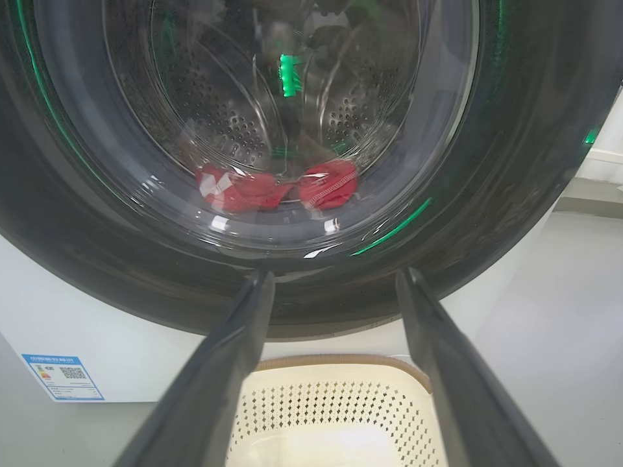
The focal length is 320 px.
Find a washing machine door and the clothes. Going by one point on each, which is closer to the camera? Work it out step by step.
Washing machine door: at (503, 195), depth ≈ 29.2 cm
Clothes: at (329, 185), depth ≈ 36.2 cm
Compare the depths: 29.2 < 36.2
Closer: washing machine door
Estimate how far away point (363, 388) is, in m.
0.46
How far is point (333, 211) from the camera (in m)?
0.37
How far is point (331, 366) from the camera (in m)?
0.43
